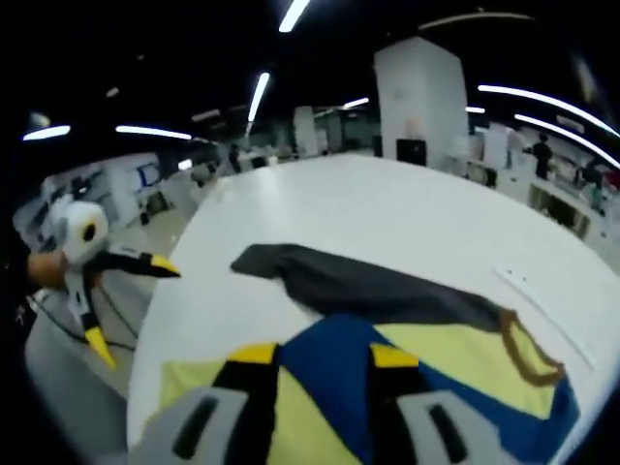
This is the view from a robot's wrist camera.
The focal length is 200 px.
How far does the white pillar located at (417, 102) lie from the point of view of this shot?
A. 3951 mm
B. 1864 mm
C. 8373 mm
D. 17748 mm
B.
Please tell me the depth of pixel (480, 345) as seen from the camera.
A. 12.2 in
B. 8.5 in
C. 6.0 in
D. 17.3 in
C.
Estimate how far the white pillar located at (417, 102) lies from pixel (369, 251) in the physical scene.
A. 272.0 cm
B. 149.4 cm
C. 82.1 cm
A.
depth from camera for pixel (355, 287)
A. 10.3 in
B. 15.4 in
A.
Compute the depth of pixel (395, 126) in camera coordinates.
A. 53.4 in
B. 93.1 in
B.
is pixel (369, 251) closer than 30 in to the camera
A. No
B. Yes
B.
